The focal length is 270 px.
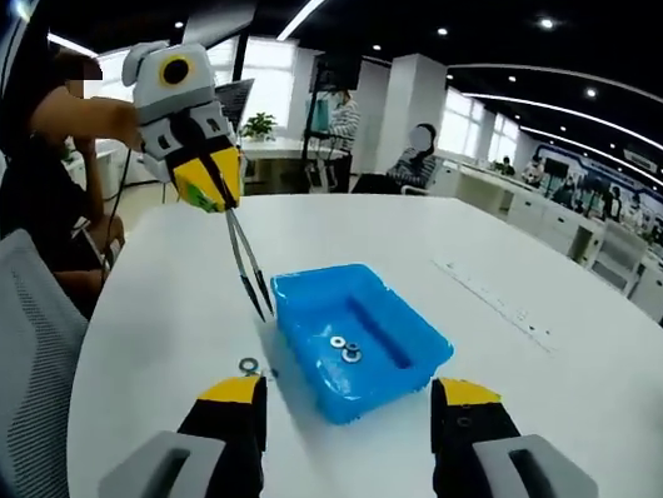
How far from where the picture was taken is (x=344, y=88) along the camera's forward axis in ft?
5.32

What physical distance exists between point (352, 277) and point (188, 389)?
22.8cm

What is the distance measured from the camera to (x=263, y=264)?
40.6cm

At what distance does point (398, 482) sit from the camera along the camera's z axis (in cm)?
13.4

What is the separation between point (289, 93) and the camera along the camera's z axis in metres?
3.85

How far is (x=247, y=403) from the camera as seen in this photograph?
0.08 metres

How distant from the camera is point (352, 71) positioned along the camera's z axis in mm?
1549

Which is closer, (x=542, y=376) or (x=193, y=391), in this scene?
(x=193, y=391)

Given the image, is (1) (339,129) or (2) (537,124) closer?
(1) (339,129)

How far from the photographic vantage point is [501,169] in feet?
14.74

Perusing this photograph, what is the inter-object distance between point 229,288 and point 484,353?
1.120 ft

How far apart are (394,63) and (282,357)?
4.99 meters

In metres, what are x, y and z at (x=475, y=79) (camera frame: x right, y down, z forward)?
(2.662, -3.306, 3.721)

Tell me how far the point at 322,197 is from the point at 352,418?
0.69 metres

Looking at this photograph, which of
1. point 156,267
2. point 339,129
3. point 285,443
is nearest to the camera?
point 285,443

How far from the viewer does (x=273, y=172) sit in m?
2.85

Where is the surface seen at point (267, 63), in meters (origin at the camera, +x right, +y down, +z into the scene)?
(-1.114, -3.055, 3.473)
